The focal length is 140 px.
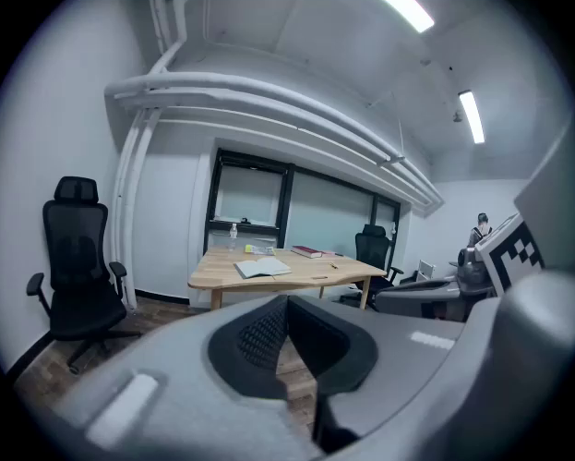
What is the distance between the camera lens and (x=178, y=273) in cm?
121.0

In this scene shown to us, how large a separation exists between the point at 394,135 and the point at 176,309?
4411mm

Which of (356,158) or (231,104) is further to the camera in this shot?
(356,158)

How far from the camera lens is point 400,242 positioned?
2.698m

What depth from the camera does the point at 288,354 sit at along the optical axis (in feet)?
3.337

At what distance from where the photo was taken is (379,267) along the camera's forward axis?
1823 millimetres

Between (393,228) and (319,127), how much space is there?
9.400ft

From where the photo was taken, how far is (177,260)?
1.193 meters

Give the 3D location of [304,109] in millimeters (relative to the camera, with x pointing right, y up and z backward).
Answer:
(142, 1025, -953)

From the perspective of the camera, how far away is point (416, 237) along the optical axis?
9.137 ft

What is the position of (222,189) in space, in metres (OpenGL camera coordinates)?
(-0.780, 0.490, -1.558)

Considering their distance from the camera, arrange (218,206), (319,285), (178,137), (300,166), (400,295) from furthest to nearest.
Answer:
(300,166)
(218,206)
(178,137)
(319,285)
(400,295)

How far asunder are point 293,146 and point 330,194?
0.972 m

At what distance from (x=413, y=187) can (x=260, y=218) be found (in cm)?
304.1

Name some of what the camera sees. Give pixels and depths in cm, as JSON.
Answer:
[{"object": "notebook", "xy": [262, 266], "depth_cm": 82.9}]

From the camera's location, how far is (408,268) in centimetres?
280.0

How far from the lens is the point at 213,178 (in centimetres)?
143.8

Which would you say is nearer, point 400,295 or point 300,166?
point 400,295
